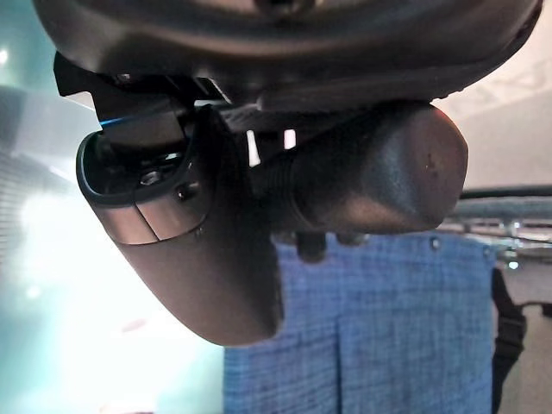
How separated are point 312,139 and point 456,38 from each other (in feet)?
0.13

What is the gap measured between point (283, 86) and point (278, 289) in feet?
0.20

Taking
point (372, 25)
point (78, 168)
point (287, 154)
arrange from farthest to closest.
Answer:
point (287, 154) > point (78, 168) > point (372, 25)

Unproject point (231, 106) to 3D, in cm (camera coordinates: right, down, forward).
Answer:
(-1.3, -3.1, 7.4)

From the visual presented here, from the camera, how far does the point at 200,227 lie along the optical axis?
0.06 m

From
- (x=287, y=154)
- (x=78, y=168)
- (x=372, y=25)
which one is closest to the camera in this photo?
(x=372, y=25)

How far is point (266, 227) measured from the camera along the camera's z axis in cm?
8.1

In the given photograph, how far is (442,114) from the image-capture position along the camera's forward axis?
0.204 ft

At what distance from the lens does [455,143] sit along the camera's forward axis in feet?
0.21

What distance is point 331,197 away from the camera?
69mm

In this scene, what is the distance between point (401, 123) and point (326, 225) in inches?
1.26

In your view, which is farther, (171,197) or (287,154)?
(287,154)

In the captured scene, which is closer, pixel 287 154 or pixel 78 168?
pixel 78 168

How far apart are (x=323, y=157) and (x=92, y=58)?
54 mm

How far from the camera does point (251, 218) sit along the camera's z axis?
0.07m

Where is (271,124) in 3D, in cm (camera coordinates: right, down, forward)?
(-0.1, -2.9, 8.4)

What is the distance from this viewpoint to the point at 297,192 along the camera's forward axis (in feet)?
0.26

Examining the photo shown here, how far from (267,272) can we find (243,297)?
0.035 feet

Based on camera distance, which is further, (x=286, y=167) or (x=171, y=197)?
(x=286, y=167)

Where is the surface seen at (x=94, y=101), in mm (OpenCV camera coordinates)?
(-40, -25, 57)

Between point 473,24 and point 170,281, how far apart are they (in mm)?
82

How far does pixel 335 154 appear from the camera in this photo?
0.07 meters

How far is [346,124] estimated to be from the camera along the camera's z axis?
6.8 centimetres
